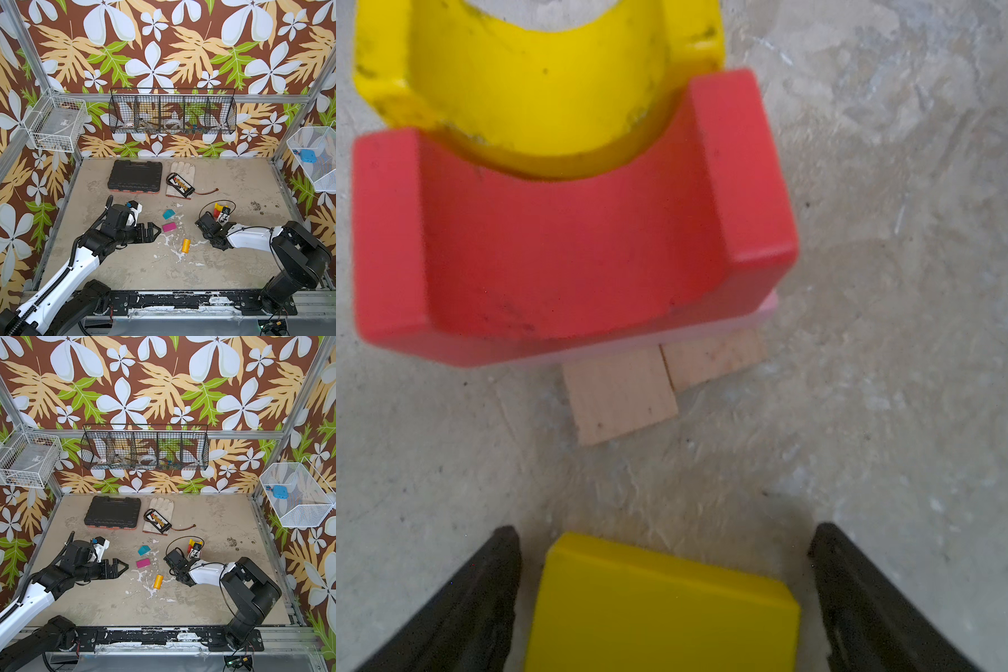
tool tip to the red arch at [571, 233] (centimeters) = 7.4
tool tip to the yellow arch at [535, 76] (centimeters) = 10.3
